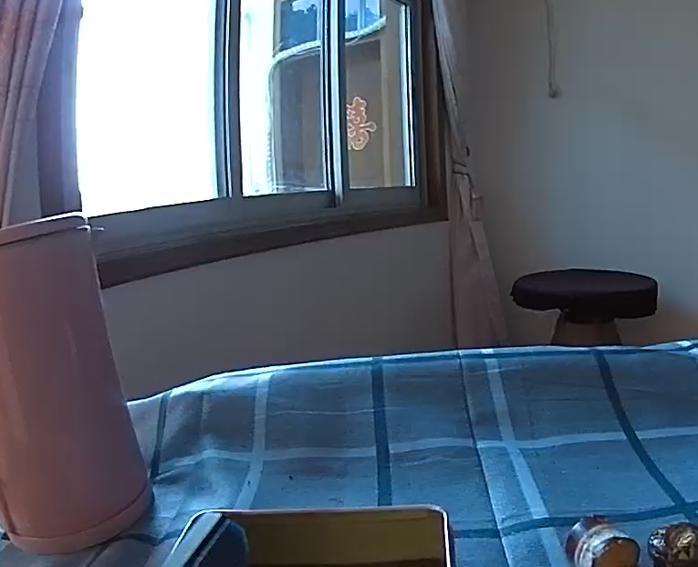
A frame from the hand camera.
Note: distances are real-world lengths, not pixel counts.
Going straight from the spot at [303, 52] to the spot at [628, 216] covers 1.59m.
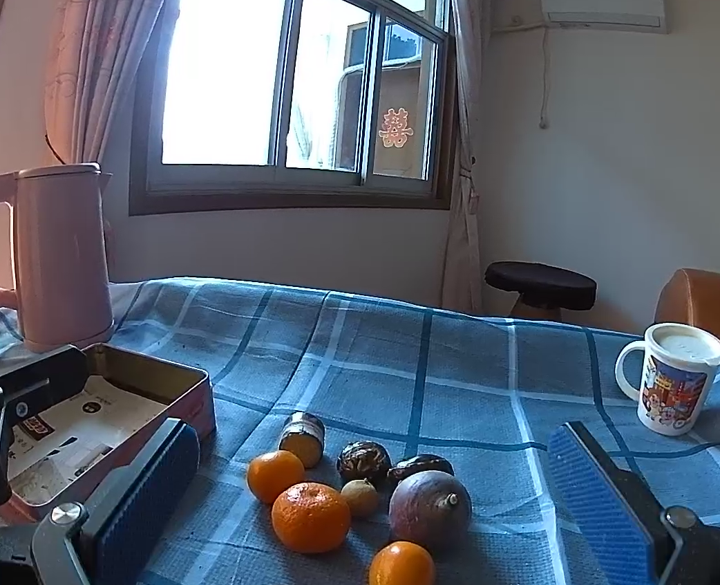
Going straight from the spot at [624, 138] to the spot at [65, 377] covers 2.60m.
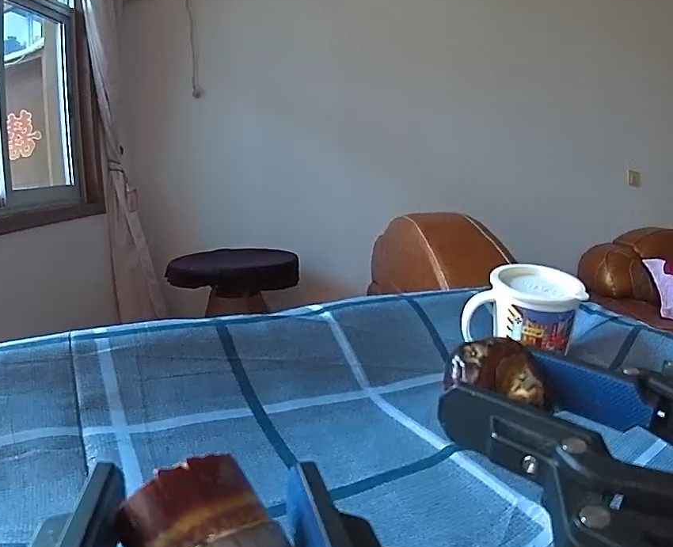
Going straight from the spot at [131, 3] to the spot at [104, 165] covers 1.02m.
